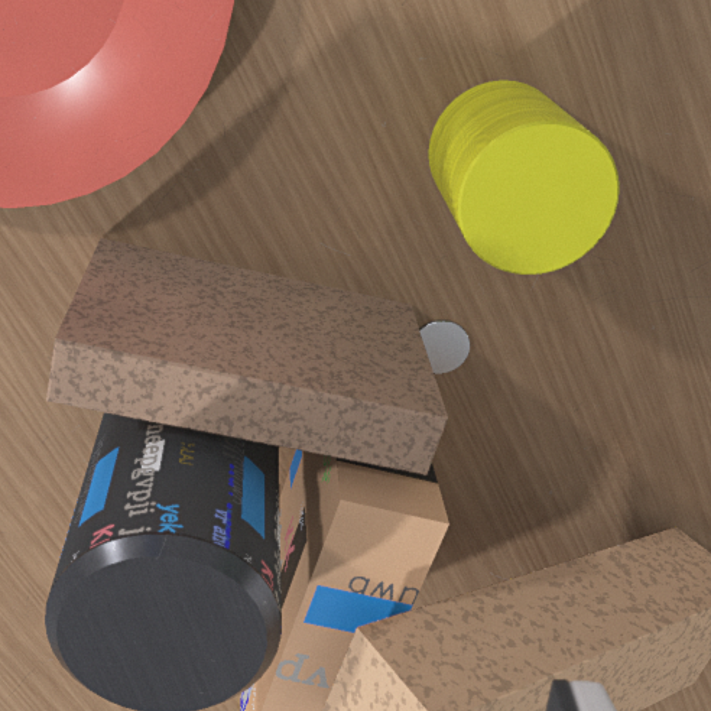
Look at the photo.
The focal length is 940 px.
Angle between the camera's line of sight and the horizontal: 62°
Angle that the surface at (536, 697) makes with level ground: 34°
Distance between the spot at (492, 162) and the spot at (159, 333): 0.108 metres
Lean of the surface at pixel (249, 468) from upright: 0°
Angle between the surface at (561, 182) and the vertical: 90°
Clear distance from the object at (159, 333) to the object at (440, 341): 0.005 metres
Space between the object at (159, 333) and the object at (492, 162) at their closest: 0.040 metres
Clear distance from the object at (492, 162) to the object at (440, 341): 0.042 metres
